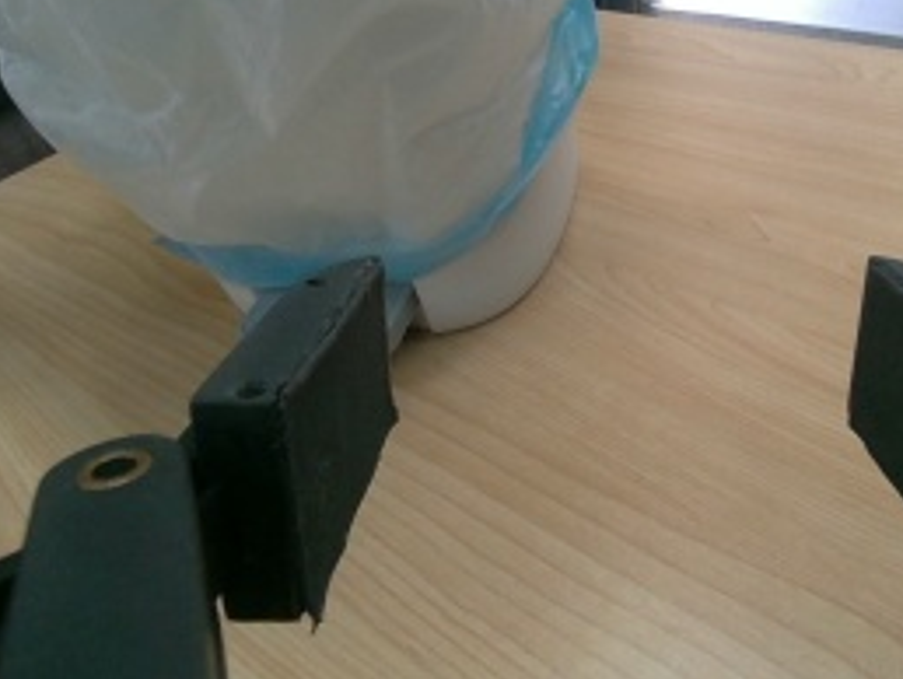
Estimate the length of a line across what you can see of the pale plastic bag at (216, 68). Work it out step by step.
Physical size ~ 21.9 cm
Edge pixels: (1, 68), (589, 68)
Size in the image = 589 - 1 = 588 px
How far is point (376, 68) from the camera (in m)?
0.225
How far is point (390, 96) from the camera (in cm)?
23.5
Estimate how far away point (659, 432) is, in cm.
27.2
